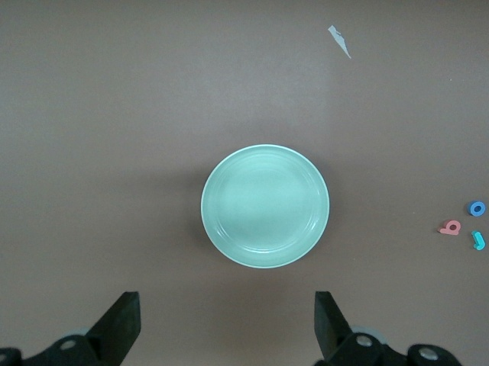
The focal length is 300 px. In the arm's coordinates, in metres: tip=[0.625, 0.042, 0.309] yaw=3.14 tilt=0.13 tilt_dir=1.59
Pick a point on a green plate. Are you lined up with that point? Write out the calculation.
Green plate: at (265, 202)
Spot straight below the gripper: (239, 183)
Offset right in the picture ≈ 0.041 m
Offset up in the picture ≈ -0.033 m
Picture right, in the arm's axes = (cos(yaw), sin(yaw)) = (cos(3.14), sin(3.14)) = (-1.000, 0.002)
Picture up, in the arm's axes = (-sin(yaw), cos(yaw)) = (-0.002, -1.000)
Move = offset right · picture right + offset up · picture up = 0.041 · (-1.000, 0.002) + (-0.033) · (-0.002, -1.000) = (-0.041, 0.033) m
Goal = tip + move = (0.625, 0.042) + (-0.041, 0.033) = (0.584, 0.075) m
Distance to move = √((-0.041)² + 0.033²) = 0.053 m
Lined up (within 0.02 m)? 0.053 ≥ 0.02, so no
